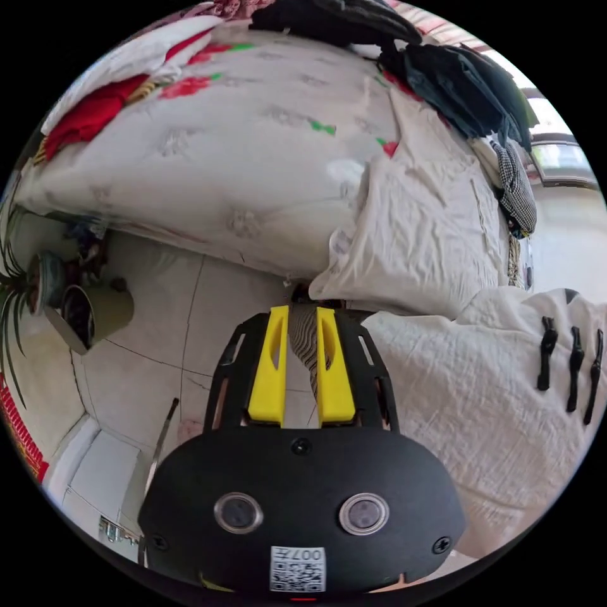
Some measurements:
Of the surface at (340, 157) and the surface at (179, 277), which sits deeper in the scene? The surface at (179, 277).
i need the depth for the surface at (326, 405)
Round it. Approximately 6 cm.
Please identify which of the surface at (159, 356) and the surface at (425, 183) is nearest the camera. The surface at (425, 183) is in front.
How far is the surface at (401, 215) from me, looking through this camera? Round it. 19 cm.
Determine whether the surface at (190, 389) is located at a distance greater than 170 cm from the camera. no
